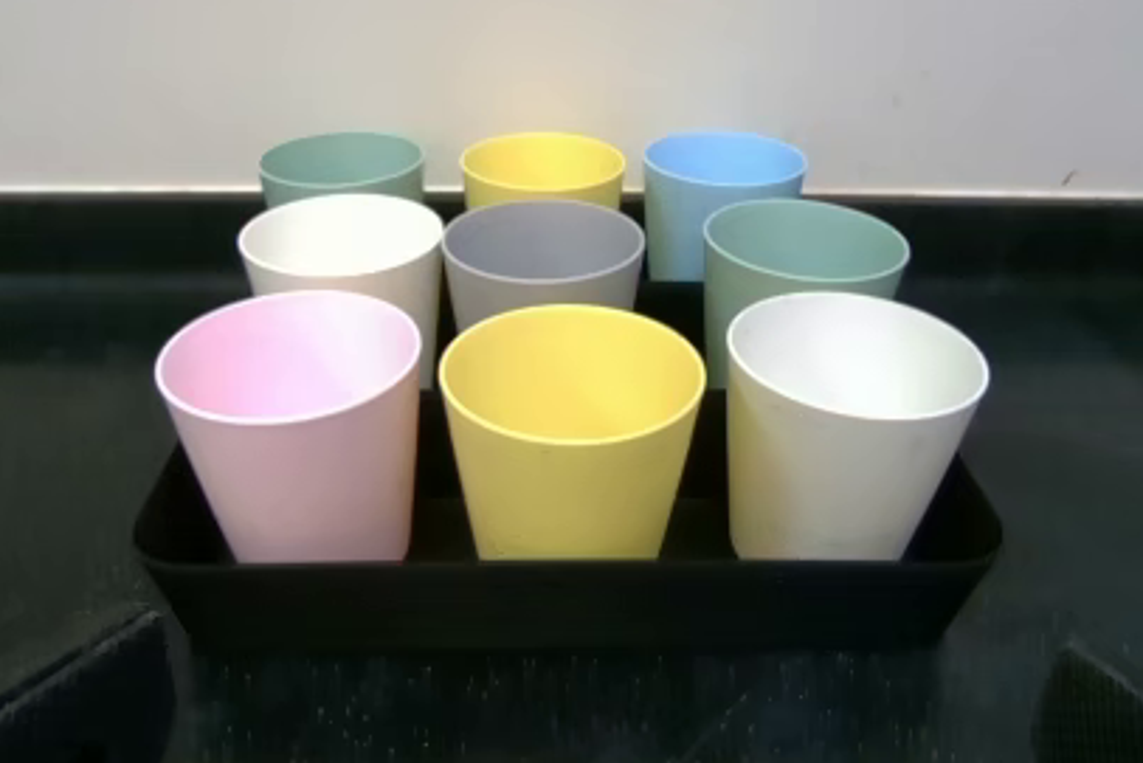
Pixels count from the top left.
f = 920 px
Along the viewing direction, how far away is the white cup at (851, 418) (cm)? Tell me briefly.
Around 24.3 centimeters.
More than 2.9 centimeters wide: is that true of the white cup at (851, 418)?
Yep
